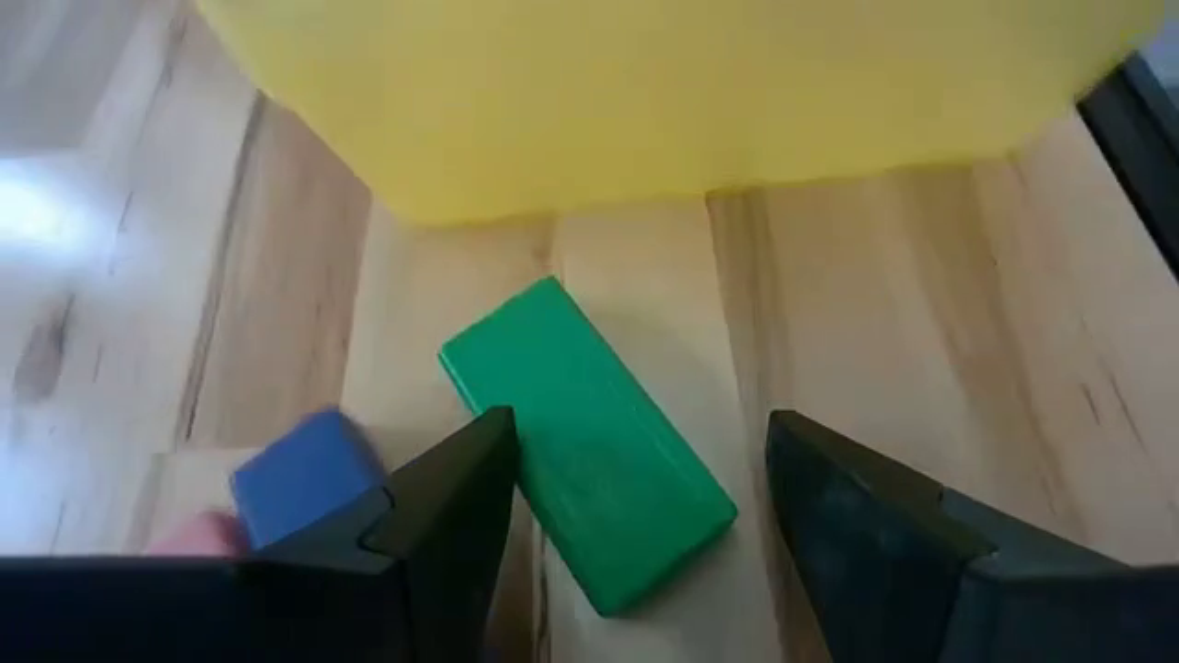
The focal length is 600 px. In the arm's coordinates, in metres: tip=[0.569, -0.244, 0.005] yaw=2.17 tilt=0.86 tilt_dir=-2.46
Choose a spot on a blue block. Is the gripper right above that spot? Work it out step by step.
Blue block: pixel (304, 483)
Spot straight below the gripper: (648, 440)
Offset right in the image ~ -0.062 m
Offset up in the image ~ -0.007 m
Image right, in the arm's axes = (cos(yaw), sin(yaw)) = (cos(2.17), sin(2.17)) = (-0.564, 0.826)
Image up, in the arm's axes = (-sin(yaw), cos(yaw)) = (-0.826, -0.564)
Move = offset right * image right + offset up * image up = -0.062 * (-0.564, 0.826) + (-0.007) * (-0.826, -0.564) = (0.041, -0.047) m
Goal = tip + move = (0.569, -0.244) + (0.041, -0.047) = (0.610, -0.291) m
Length of the move = sqrt(0.041**2 + (-0.047)**2) = 0.062 m
Lined up (within 0.02 m)? 0.062 >= 0.02, so no
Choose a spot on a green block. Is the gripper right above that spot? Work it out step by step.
Green block: pixel (590, 468)
Spot straight below the gripper: (648, 440)
Offset right in the image ~ -0.010 m
Offset up in the image ~ -0.006 m
Image right, in the arm's axes = (cos(yaw), sin(yaw)) = (cos(2.17), sin(2.17)) = (-0.564, 0.826)
Image up, in the arm's axes = (-sin(yaw), cos(yaw)) = (-0.826, -0.564)
Move = offset right * image right + offset up * image up = -0.010 * (-0.564, 0.826) + (-0.006) * (-0.826, -0.564) = (0.011, -0.005) m
Goal = tip + move = (0.569, -0.244) + (0.011, -0.005) = (0.580, -0.249) m
Length of the move = sqrt(0.011**2 + (-0.005)**2) = 0.012 m
Lined up (within 0.02 m)? 0.012 < 0.02, so yes
